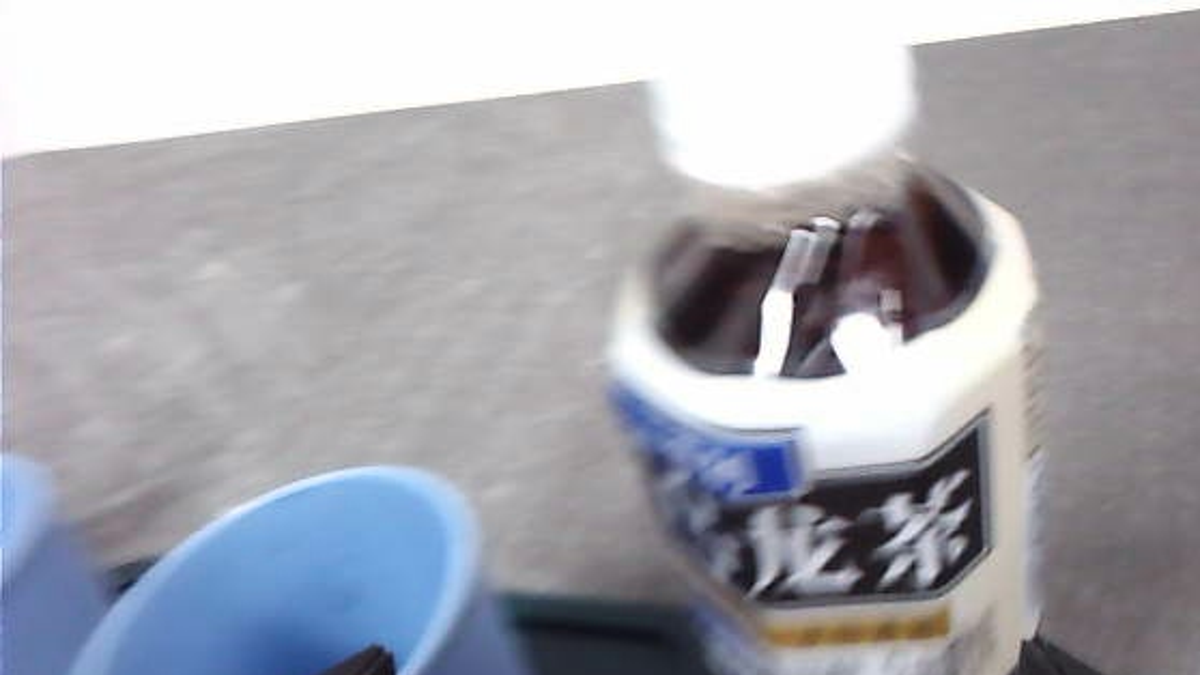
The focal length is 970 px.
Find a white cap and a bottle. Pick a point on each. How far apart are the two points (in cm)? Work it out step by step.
White cap: at (770, 117), depth ≈ 10.5 cm
Bottle: at (824, 353), depth ≈ 12.1 cm
Offset across the image ≈ 2.5 cm
Depth offset = 12.1 − 10.5 = 1.6 cm
Total distance = √(offset across the image² + depth offset²) = √(2.5² + 1.6²) = 3.0 cm
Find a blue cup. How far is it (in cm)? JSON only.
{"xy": [347, 562], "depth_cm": 23.8}
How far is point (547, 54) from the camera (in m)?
0.626
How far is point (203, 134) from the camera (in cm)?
73.7
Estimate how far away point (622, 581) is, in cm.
32.6
